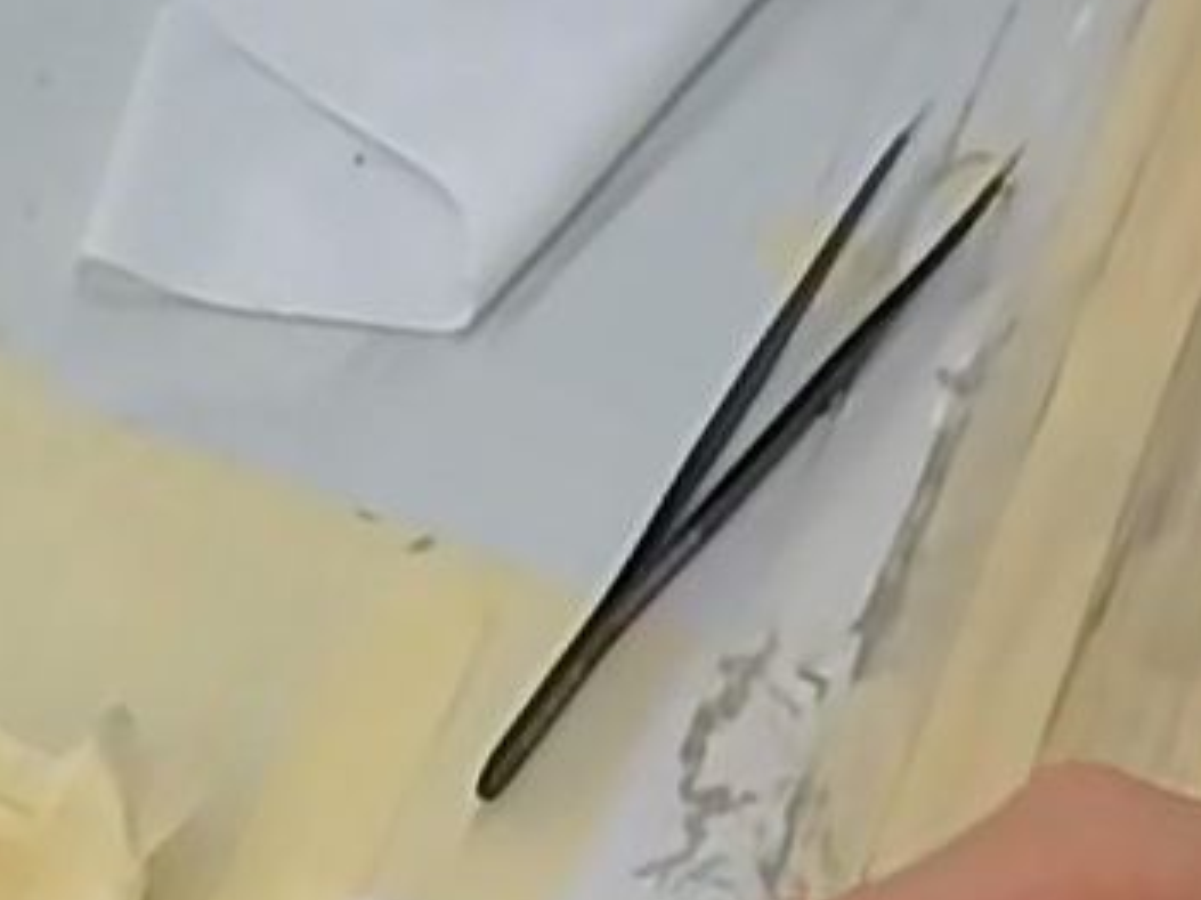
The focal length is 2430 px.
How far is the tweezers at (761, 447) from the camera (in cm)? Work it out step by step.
Edge pixels: (998, 163), (482, 805)
Physical size across the line of sight ≈ 11.0 cm
Apparent size = √((998 - 482)² + (805 - 163)²) = 824 px
Distance from the camera = focal length · physical size / apparent size = 2430 · 11.0 / 824 = 32.4 cm
